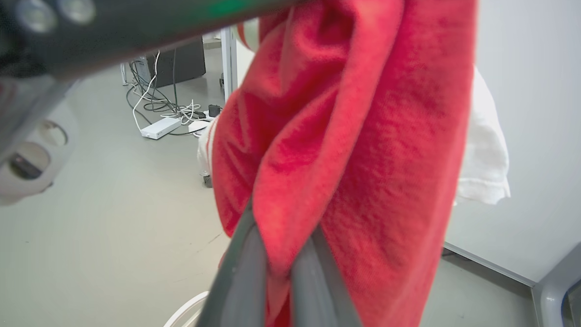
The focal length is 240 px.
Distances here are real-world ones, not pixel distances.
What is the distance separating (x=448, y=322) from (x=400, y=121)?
2.234ft

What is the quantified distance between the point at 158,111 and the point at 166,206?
84.5 cm

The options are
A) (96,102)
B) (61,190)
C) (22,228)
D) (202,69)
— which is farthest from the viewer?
(202,69)

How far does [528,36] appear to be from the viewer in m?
0.388

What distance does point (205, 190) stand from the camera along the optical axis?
0.843 metres

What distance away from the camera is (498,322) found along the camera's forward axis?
1.790 ft

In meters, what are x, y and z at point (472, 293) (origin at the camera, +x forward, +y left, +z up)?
(0.603, -0.454, -0.326)

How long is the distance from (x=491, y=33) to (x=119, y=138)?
1357 mm

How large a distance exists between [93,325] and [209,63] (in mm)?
2488

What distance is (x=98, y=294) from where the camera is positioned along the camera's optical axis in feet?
1.725

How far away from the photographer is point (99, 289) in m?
0.535

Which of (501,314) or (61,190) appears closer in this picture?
(501,314)

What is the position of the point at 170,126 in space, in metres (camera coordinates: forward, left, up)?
(1.199, 0.614, 0.187)

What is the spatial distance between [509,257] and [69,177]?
138.5 centimetres

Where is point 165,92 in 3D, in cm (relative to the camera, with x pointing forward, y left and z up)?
(165.4, 88.3, 50.3)

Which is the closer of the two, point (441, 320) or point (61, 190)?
point (441, 320)

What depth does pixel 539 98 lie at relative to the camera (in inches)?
16.33

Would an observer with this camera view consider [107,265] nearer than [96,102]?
Yes

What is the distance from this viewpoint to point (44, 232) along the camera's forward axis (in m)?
0.649

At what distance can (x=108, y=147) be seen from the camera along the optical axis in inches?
40.67

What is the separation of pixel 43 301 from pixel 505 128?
104.6cm

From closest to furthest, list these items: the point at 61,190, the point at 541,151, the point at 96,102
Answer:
the point at 541,151 < the point at 61,190 < the point at 96,102

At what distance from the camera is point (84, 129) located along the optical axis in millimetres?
1172
